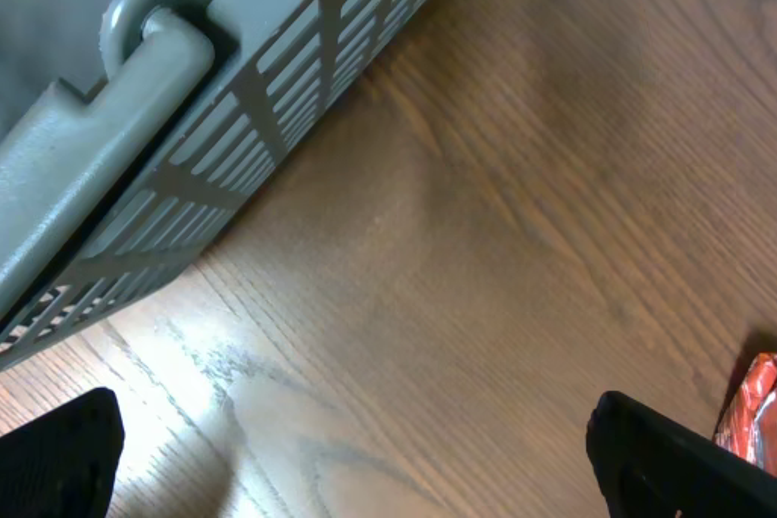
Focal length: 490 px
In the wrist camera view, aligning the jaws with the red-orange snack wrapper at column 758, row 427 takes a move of 27.2 cm right and 18.0 cm down.
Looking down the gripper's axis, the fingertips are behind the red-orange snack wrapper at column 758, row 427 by 16.9 cm.
